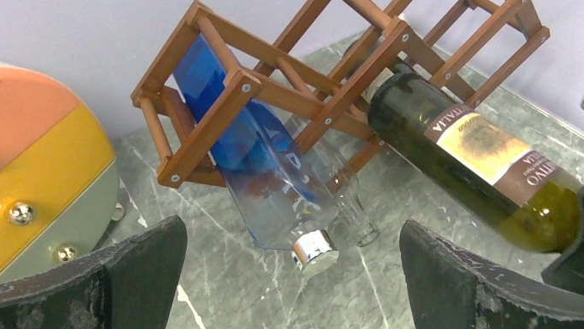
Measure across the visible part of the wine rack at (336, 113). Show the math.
Actual size ≈ 47.9 cm
Edge pixels: (144, 114), (547, 29)
Size in the image = √((547 − 144)² + (114 − 29)²) = 412 px
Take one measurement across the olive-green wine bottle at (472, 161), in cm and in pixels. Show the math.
Actual size ≈ 6.9 cm
Edge pixels: (450, 194), (497, 127)
Size in the image = √((497 − 450)² + (194 − 127)²) = 82 px
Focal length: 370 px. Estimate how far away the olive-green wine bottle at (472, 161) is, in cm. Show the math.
Distance = focal length × actual size ÷ size in the image = 370 × 6.9 ÷ 82 = 31.1 cm
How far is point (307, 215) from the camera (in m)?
0.29
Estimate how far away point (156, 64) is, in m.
0.37
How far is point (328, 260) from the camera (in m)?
0.29
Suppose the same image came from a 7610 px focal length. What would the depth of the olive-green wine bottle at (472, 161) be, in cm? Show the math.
Distance = focal length × actual size ÷ size in the image = 7610 × 6.9 ÷ 82 = 640.4 cm
